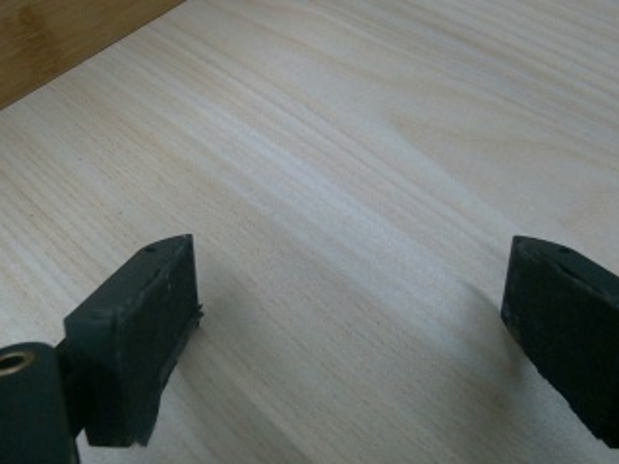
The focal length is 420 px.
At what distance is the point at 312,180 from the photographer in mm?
125

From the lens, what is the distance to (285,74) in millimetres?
147

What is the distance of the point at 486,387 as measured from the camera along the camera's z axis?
9.6cm

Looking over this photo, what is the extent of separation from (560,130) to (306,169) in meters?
0.083

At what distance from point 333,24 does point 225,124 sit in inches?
2.50

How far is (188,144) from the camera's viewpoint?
0.132 metres

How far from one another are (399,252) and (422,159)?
1.31 inches

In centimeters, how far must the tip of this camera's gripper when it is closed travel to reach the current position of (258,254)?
2.4

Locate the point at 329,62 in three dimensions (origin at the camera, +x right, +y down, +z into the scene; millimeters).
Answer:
(7, -61, 150)

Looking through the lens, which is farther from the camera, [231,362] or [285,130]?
[285,130]

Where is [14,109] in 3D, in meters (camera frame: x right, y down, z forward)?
(-0.098, -0.041, 0.140)

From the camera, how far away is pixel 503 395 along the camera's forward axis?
9.5 cm

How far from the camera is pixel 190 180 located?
0.410 ft

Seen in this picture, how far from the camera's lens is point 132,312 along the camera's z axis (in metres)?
0.062

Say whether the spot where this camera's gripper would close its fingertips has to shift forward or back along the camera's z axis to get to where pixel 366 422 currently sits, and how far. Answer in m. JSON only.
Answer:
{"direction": "back", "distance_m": 0.020}

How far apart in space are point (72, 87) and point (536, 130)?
15.6 cm

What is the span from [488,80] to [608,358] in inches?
4.38

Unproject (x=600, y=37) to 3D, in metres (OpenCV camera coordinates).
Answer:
(0.110, -0.073, 0.156)

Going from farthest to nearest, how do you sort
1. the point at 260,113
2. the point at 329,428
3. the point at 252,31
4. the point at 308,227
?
the point at 252,31 > the point at 260,113 > the point at 308,227 > the point at 329,428

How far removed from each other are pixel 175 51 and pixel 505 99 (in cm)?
11.8

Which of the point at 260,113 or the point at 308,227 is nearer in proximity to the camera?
the point at 308,227

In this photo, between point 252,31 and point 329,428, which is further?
point 252,31

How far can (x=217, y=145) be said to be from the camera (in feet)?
0.432

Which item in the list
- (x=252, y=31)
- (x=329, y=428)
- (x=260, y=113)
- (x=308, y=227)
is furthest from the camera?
(x=252, y=31)

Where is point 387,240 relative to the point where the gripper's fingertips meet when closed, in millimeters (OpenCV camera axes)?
(11, -4, 2)

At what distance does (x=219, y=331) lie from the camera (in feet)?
0.337

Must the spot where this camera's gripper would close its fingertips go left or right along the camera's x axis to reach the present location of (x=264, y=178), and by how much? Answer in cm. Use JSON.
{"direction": "left", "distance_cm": 2.4}
